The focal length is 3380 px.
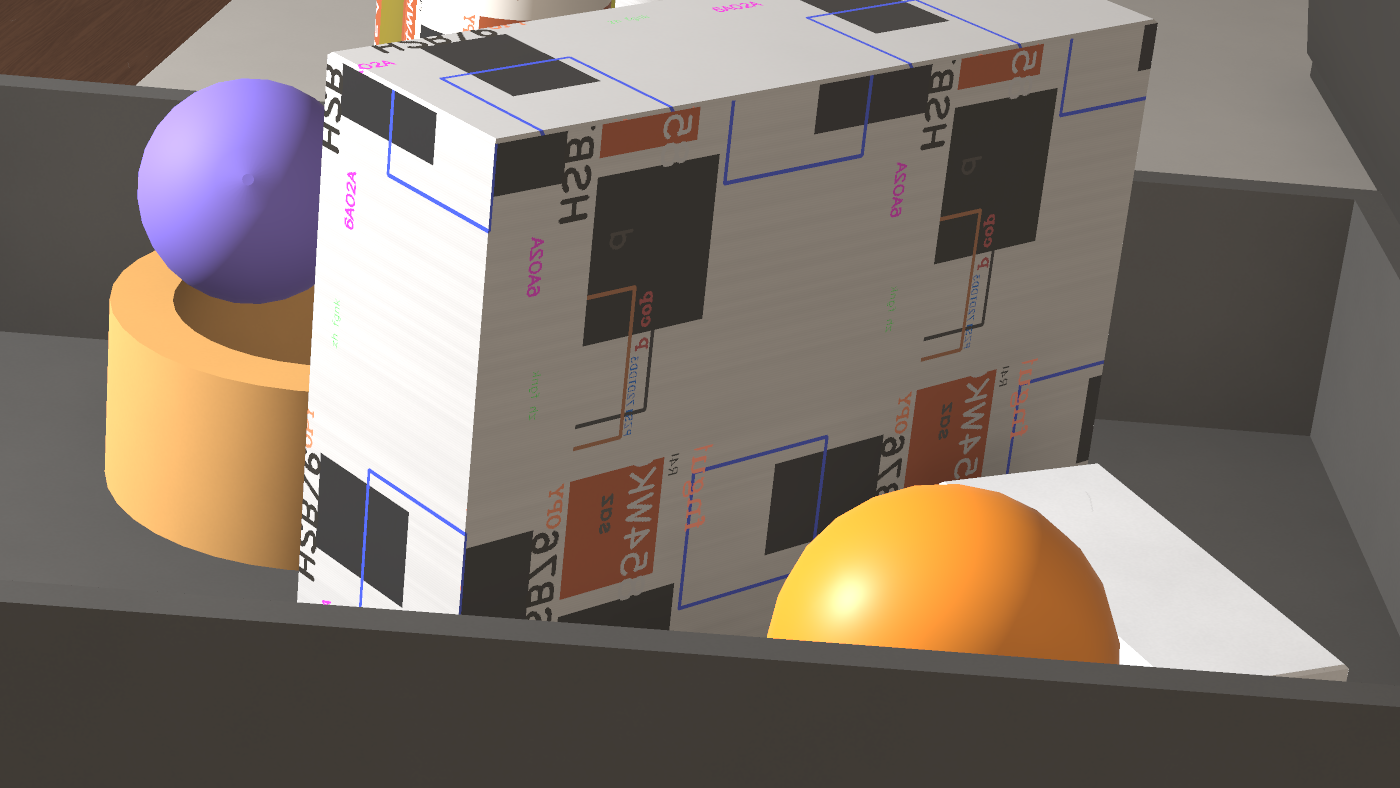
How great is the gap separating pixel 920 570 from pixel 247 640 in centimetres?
14.3

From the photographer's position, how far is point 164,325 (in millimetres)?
832

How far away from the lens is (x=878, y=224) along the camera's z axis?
0.78 m

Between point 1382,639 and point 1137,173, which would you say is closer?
point 1382,639

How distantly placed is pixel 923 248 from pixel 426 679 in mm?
197

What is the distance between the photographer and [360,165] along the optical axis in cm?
73.6

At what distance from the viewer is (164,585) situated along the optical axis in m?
0.81

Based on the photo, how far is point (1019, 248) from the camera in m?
0.82

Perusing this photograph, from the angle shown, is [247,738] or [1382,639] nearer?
[247,738]

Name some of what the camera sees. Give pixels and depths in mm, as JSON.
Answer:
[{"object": "ball", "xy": [236, 190], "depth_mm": 825}]

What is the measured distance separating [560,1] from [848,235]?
8.62 inches

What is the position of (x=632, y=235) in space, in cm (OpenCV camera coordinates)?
(-1.5, -3.4, 73.1)

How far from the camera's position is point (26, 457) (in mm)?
867

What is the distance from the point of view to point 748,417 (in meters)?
0.78

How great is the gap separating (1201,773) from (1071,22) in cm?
21.8

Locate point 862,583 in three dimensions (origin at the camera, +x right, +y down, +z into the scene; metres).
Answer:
(0.034, 0.040, 0.706)

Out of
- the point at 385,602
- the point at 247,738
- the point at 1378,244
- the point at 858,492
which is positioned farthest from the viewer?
the point at 1378,244

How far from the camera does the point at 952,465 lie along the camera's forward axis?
832mm
